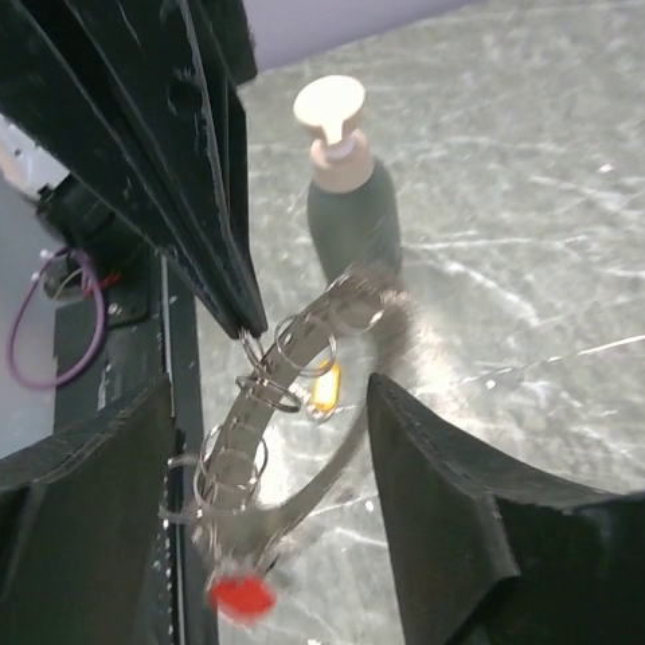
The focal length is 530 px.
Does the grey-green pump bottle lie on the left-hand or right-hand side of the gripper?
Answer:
right
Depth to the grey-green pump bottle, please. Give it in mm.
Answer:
412 millimeters
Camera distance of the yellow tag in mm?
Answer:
475 millimeters
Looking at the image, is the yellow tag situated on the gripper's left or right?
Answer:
right
